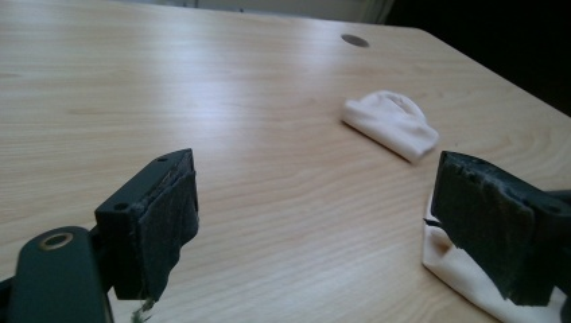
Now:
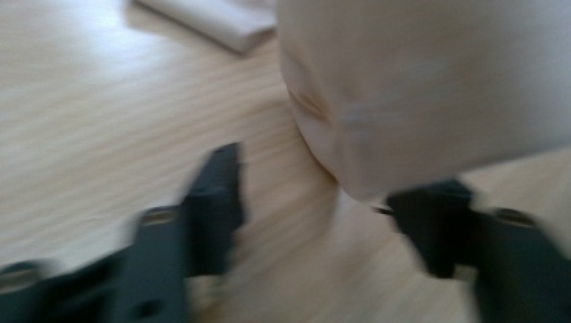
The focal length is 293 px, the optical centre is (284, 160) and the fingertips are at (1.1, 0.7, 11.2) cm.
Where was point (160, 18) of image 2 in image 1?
[360, 135]
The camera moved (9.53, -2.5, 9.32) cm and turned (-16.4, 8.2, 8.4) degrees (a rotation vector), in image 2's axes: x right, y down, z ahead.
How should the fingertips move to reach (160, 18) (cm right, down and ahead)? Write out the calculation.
In image 1: (360, 135)
Lens distortion: small
With the camera's turn undone = (360, 135) rotated by (16.4, -8.2, -8.4) degrees = (309, 39)
Shift in x = 309 - 160 = 149 px
Pixels from centre = 309 - 284 = 25 px
Depth = (focal length · move right - pixels from centre · move ahead) / shift = (293 · 9.53 - 25 · 9.32) / 149 = (2792.29 - 233) / 149 = 2559.29 / 149 = 17.2 cm
Right of the camera ≈ -7.3 cm
Down from the camera ≈ -8.5 cm
From the fingertips = (right, down, depth) - fingertips = (-7.3, -8.5, 17.2) - (1.1, 0.7, 11.2) = (-8.4, -9.2, 6.0) cm
Would the fingertips close on that exact spot? no
